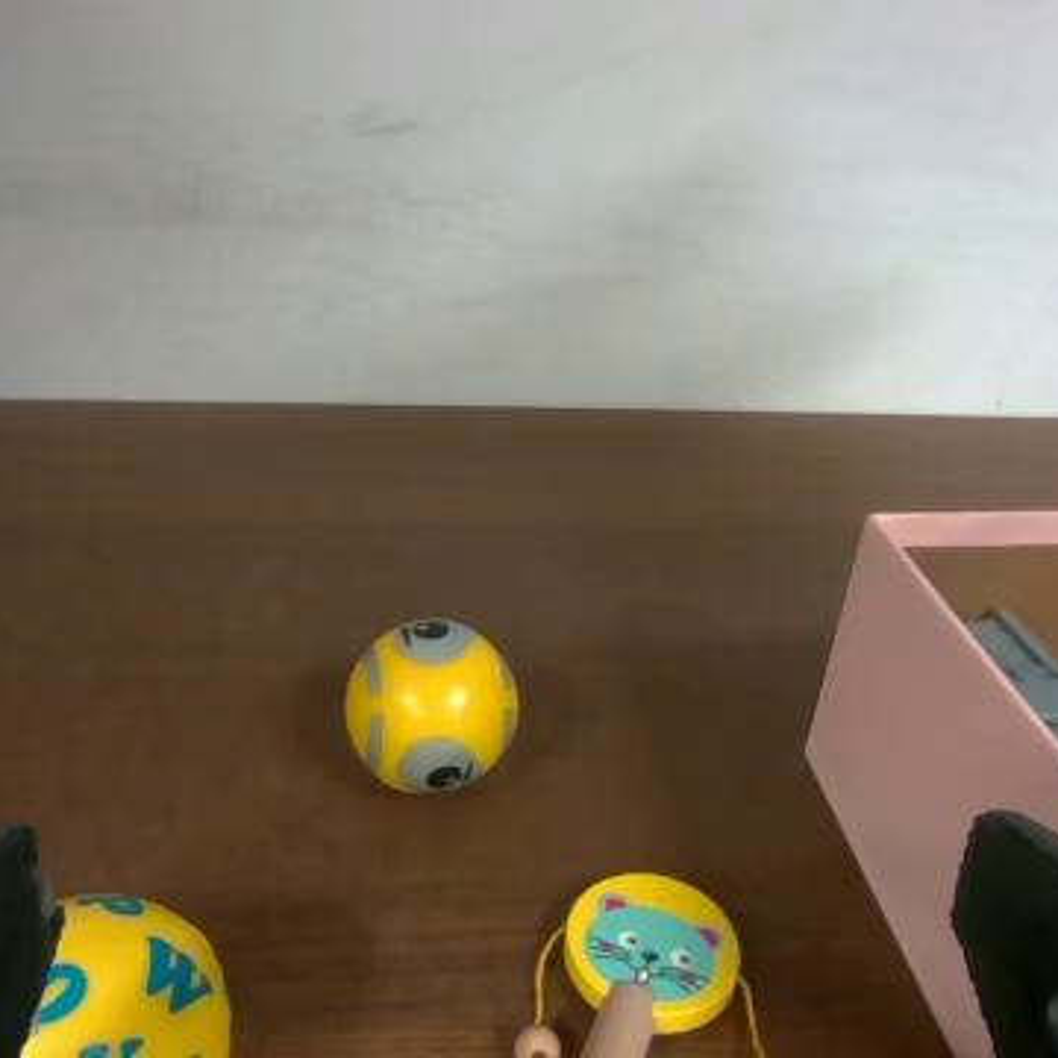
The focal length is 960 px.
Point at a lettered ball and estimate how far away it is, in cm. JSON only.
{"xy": [430, 680], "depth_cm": 30.5}
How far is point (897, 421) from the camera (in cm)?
63.6
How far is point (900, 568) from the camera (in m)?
0.289
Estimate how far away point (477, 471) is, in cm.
54.5
